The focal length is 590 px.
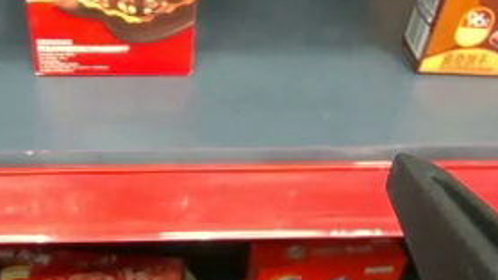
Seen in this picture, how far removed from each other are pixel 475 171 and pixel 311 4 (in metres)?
0.205

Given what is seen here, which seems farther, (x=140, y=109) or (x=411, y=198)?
(x=140, y=109)

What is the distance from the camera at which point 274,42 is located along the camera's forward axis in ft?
1.443

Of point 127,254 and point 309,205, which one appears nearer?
point 309,205

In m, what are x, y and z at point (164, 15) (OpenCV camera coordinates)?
(-0.054, -0.079, 0.370)

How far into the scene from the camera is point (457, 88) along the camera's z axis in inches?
15.88

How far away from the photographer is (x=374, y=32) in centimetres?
46.0

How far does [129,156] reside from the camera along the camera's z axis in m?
0.323

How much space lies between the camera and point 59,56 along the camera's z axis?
373 mm

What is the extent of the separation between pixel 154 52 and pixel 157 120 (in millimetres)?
56

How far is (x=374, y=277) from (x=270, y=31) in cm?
38.7

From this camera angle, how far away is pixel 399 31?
18.26 inches

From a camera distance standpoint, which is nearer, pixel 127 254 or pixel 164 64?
pixel 164 64

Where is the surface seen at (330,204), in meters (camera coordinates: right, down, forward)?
(0.044, 0.037, 0.343)

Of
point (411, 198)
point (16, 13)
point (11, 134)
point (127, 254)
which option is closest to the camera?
point (411, 198)

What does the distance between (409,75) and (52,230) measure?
252 mm

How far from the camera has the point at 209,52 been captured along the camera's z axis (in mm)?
421

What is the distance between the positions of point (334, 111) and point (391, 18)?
0.467ft

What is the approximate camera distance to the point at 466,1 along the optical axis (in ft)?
1.251

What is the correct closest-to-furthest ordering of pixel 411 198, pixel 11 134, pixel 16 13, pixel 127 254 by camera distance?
pixel 411 198, pixel 11 134, pixel 16 13, pixel 127 254

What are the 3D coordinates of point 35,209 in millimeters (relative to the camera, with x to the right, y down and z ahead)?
(-122, 40, 315)

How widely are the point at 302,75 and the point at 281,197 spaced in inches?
4.03

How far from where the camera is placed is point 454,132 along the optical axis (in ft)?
1.194
